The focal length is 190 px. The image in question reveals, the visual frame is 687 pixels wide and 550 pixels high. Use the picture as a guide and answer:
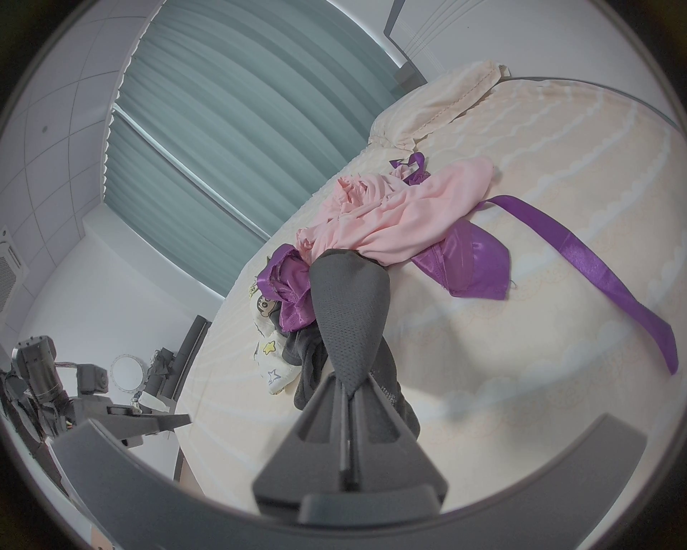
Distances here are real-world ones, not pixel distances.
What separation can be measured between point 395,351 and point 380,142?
2.525 feet

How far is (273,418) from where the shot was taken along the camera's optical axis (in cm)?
20.7

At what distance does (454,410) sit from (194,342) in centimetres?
294.4

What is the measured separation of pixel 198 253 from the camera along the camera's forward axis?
2021 millimetres

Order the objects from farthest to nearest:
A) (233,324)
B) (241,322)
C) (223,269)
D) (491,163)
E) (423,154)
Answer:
(223,269), (233,324), (241,322), (423,154), (491,163)

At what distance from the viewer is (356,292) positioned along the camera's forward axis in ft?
0.400

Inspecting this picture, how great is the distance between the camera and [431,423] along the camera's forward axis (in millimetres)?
99

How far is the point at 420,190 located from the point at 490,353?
198 mm

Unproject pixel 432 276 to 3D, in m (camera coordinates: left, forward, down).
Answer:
(-0.086, 0.168, 0.002)

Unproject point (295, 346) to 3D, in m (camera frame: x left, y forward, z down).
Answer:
(0.060, 0.221, 0.089)

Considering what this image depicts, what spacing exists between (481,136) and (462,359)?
376 millimetres

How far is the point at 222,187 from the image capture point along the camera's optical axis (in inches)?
56.33

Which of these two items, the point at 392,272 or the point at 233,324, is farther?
the point at 233,324

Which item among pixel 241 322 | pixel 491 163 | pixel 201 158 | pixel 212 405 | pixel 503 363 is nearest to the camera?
pixel 503 363

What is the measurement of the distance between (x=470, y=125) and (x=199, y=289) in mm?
3243

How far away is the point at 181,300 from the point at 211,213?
1433 mm

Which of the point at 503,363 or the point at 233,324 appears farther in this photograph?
the point at 233,324

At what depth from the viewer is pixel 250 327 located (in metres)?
0.487

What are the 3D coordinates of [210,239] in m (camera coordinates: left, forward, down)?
(1.544, 1.855, -0.420)

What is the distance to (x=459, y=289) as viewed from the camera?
14.0cm

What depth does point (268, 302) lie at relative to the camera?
1.038 feet

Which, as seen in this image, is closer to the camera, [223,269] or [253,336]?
[253,336]

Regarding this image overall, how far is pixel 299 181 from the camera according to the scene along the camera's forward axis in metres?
1.403
